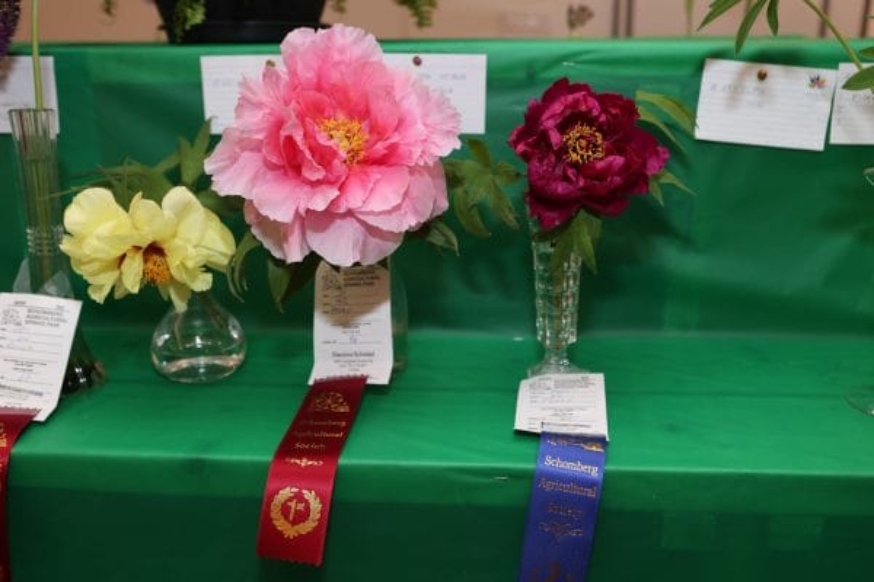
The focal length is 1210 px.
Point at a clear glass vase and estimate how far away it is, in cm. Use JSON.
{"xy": [47, 232], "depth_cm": 102.7}
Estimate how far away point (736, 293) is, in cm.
116.6
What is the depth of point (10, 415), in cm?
97.3
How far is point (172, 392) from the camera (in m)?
1.046
